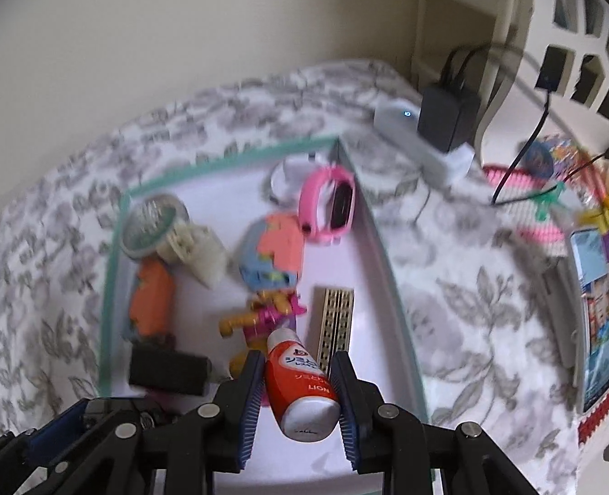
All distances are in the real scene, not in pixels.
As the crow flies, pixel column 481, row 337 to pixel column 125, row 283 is 31 cm.
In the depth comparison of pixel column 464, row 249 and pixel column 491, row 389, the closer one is pixel column 491, row 389.
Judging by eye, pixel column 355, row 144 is 29 cm from the camera.
